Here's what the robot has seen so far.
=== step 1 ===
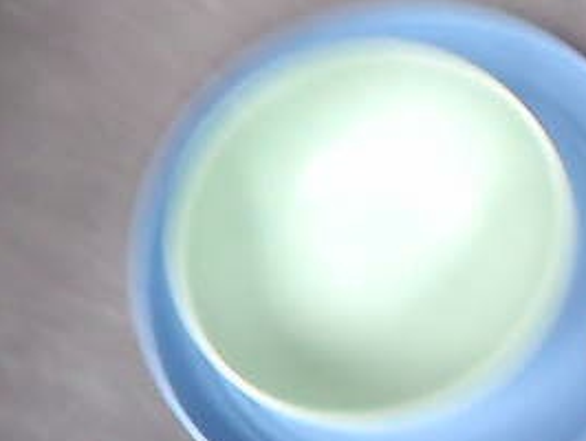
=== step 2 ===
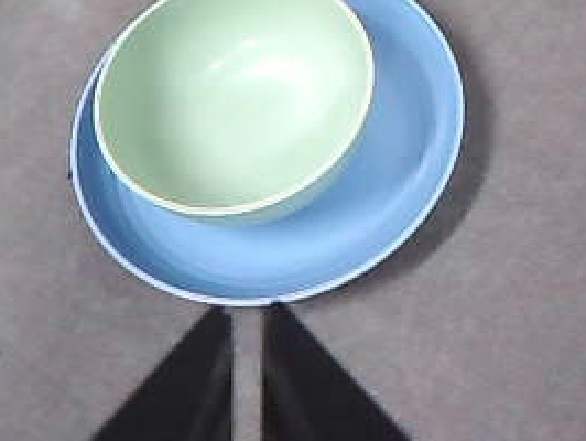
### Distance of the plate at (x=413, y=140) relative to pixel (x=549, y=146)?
About 6.4 centimetres.

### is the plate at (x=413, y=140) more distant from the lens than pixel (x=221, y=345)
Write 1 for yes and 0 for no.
1

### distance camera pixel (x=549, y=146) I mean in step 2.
About 48.2 centimetres.

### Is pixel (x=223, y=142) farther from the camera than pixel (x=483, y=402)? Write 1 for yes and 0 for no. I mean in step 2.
1

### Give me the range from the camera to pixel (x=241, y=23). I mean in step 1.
About 44.7 centimetres.

